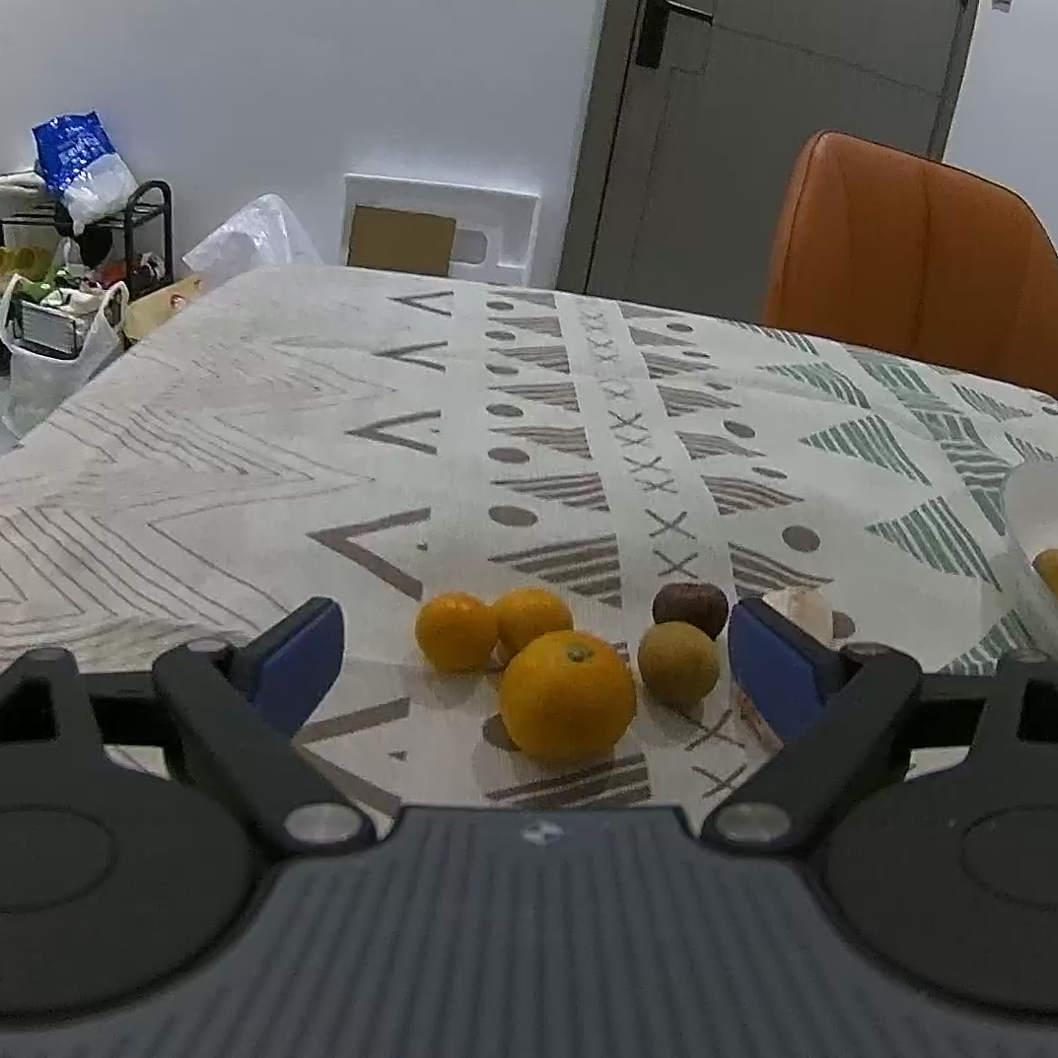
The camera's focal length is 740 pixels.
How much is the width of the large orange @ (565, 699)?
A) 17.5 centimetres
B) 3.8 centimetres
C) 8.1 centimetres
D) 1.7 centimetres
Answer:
B)
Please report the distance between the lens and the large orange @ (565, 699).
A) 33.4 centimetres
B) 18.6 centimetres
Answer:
B)
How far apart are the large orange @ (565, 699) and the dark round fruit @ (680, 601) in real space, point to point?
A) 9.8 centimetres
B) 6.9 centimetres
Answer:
B)
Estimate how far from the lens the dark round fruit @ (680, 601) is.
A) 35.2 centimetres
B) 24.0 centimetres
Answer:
B)
